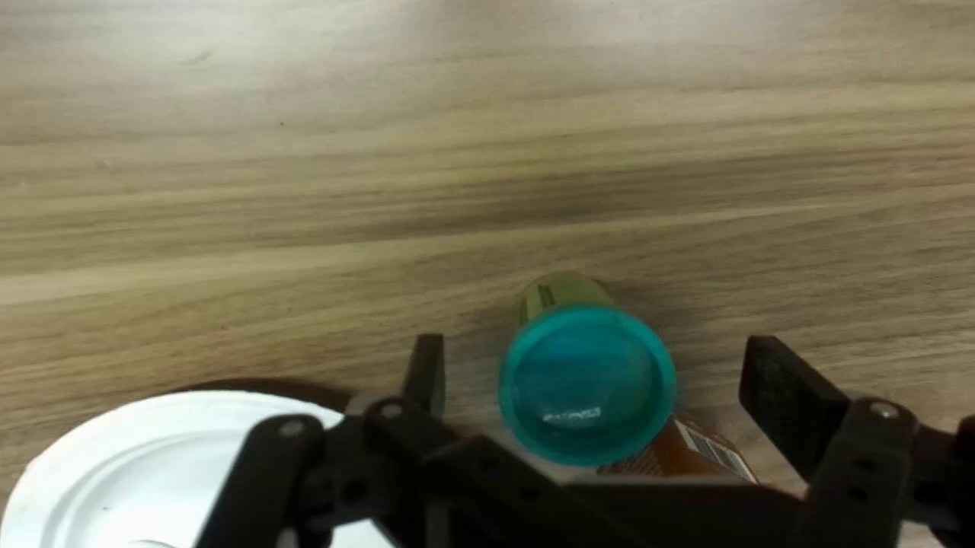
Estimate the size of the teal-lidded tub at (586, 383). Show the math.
True size ≈ 5.2 cm
Edges: (508, 348), (675, 404)
Size in the image = √((675 - 508)² + (404 - 348)²) = 176 px
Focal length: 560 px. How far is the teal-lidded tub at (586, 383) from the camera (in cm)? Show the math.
Depth = focal length × true size / size in the image = 560 × 5.2 / 176 = 16.5 cm
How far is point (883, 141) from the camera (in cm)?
19.1
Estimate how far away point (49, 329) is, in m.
0.214
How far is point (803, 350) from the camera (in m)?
0.215
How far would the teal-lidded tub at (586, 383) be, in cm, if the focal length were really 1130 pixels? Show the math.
Depth = focal length × true size / size in the image = 1130 × 5.2 / 176 = 33.4 cm
